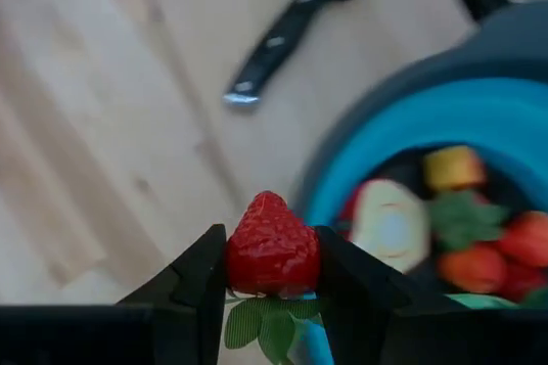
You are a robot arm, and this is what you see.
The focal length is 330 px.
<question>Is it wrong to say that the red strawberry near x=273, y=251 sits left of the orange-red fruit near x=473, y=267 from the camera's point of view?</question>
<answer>no</answer>
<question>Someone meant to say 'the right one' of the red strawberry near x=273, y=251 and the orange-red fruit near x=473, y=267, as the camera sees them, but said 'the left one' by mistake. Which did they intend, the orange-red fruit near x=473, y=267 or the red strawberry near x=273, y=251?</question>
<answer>the orange-red fruit</answer>
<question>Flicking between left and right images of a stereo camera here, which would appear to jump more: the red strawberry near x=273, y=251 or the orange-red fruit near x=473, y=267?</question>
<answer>the red strawberry</answer>
